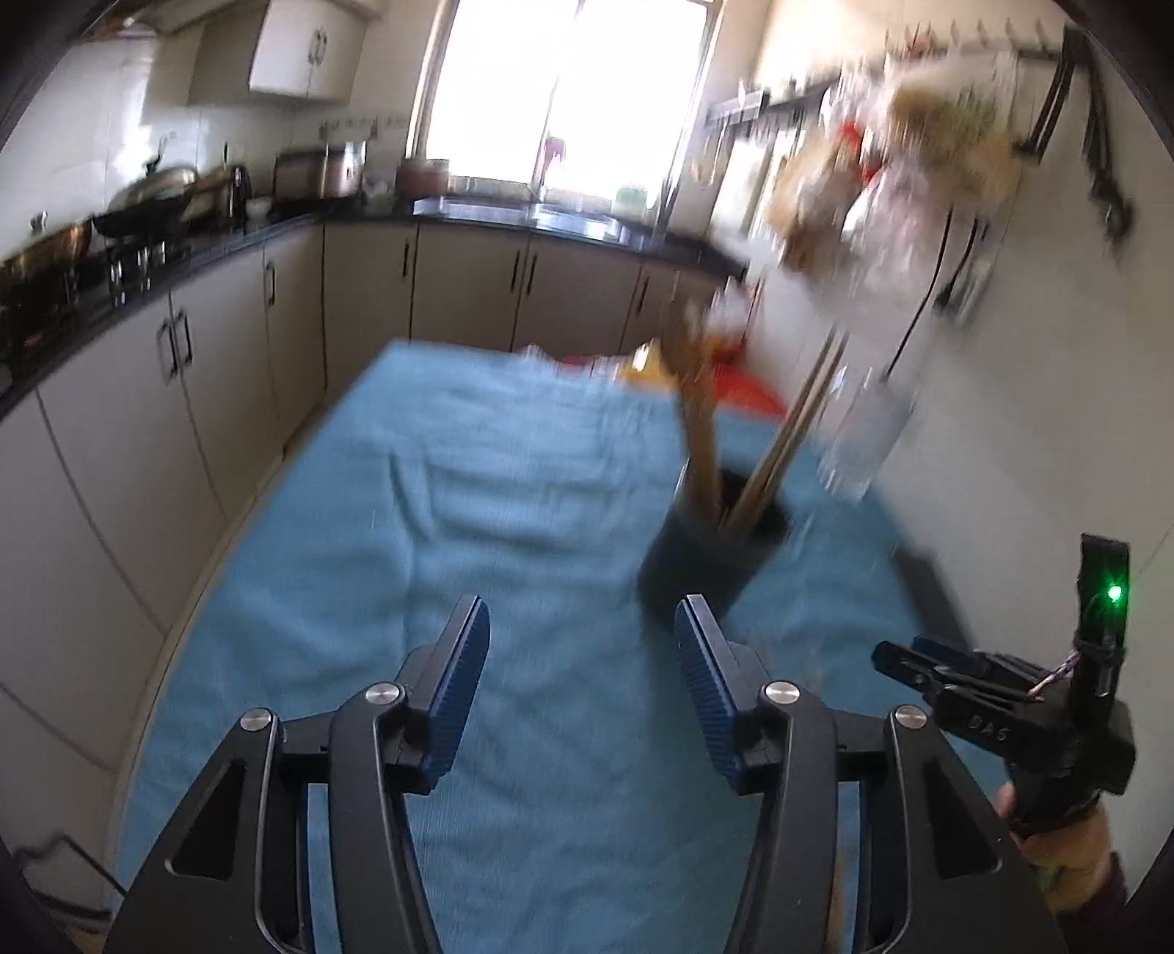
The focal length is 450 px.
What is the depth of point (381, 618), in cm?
26.2
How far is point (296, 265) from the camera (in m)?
1.061
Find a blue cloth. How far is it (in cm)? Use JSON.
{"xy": [585, 823], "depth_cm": 19.5}
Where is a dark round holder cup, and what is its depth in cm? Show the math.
Pixel: (690, 558)
Opposite edges: (658, 534), (754, 576)
Span in pixels = √((754 − 658)² + (576 − 534)²) = 105 px
Real span ≈ 7.0 cm
Depth = focal length × real span ÷ span in pixels = 450 × 7.0 ÷ 105 = 30.0 cm
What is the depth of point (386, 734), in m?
0.068
